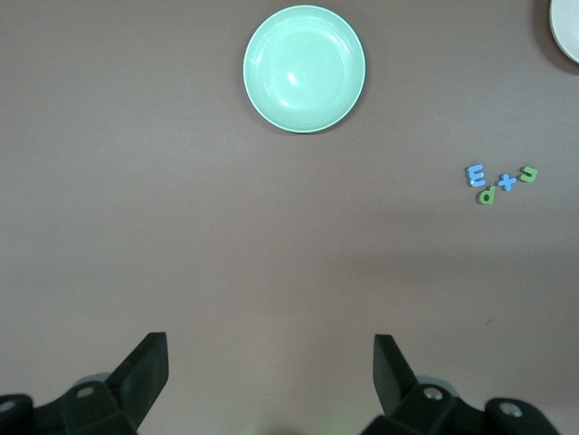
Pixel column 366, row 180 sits 24.4 inches from the camera.
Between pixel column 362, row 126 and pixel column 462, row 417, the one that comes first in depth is pixel column 462, row 417.
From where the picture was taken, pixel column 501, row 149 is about 23.7 inches away.
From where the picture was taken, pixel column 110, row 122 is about 24.5 inches away.
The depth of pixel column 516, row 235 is 24.5 inches.
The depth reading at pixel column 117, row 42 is 23.7 inches.
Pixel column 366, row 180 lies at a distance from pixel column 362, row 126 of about 3.7 inches.
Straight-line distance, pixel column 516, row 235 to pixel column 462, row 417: 24.8 inches.
